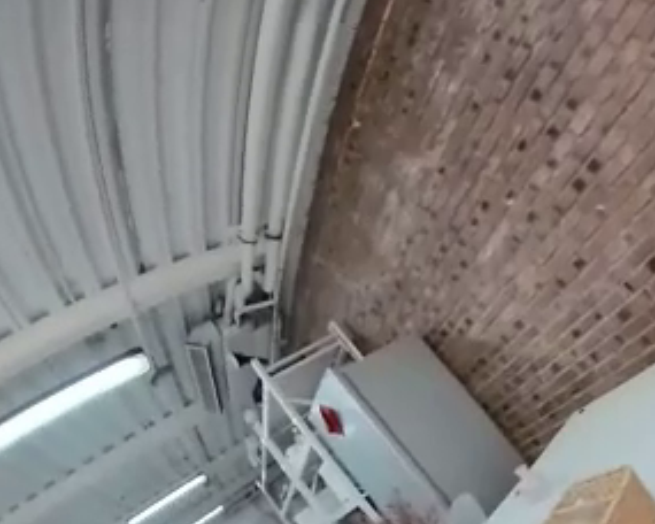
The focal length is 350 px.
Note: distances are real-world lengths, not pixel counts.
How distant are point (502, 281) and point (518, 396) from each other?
0.536m

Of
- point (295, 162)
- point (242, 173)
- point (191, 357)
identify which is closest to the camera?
point (295, 162)

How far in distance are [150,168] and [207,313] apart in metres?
1.332

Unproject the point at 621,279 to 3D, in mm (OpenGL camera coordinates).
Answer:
(946, 19, -926)

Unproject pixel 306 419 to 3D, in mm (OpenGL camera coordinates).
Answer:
(-136, -841, -1779)

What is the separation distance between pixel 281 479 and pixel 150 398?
1.792 m

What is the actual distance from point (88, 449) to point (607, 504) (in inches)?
155.59

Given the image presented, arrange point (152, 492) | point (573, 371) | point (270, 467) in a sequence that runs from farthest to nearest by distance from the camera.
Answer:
point (152, 492), point (270, 467), point (573, 371)

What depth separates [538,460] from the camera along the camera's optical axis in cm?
81.8

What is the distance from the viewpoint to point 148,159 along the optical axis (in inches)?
74.53

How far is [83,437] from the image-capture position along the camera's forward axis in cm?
269.1

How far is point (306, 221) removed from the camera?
236.4 centimetres

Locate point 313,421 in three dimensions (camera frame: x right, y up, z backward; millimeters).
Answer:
(-94, -819, -1701)

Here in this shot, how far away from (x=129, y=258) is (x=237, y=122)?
1.004 meters

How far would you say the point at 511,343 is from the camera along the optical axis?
4.316 ft

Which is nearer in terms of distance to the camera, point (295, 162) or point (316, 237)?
point (295, 162)

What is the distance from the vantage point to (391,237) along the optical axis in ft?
5.839

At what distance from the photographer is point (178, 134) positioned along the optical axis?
1.912 meters

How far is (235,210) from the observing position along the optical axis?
246.9 centimetres

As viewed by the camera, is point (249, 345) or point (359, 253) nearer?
point (359, 253)

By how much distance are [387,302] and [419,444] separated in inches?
33.92

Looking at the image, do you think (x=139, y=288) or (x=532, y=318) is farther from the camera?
(x=139, y=288)

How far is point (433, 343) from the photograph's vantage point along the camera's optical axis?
1.700 metres
